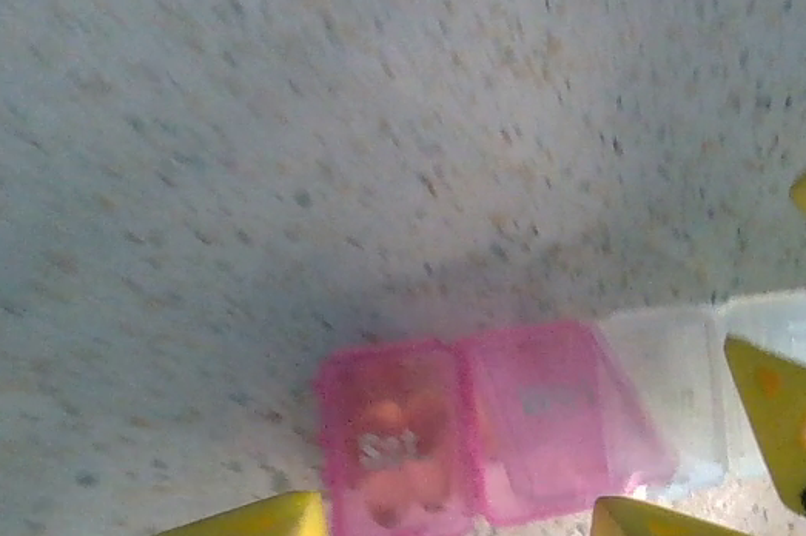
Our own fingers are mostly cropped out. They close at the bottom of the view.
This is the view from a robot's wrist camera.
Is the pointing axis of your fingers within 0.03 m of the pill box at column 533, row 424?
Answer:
Yes.
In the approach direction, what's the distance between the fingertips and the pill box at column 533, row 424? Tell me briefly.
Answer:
0.028 m or so.
